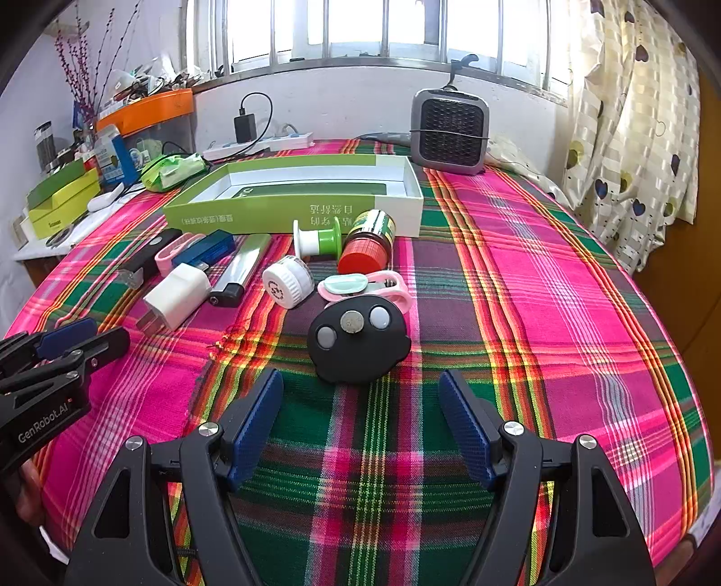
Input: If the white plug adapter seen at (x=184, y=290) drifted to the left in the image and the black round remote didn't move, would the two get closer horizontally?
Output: No.
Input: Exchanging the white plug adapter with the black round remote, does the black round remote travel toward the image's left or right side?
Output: Left.
